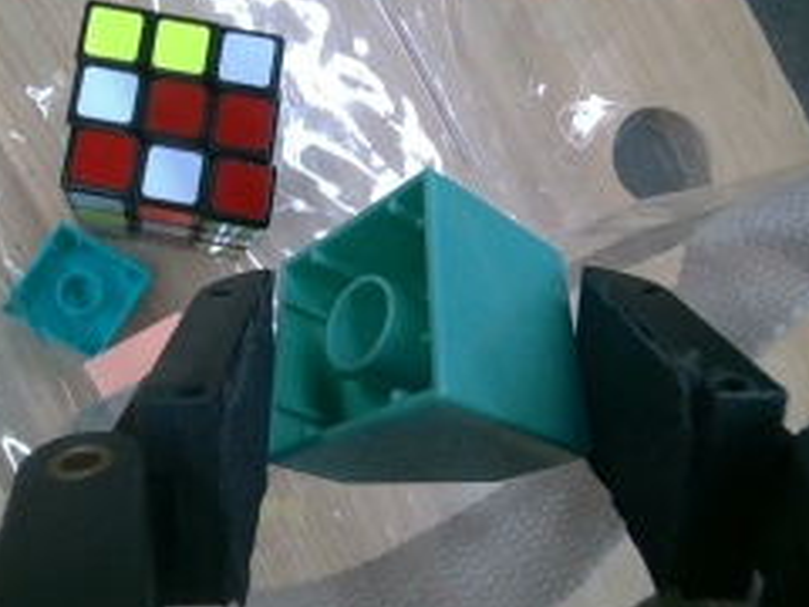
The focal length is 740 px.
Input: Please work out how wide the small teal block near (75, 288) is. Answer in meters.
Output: 0.033 m.
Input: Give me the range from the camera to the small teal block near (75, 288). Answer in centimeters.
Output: 23.6 cm.
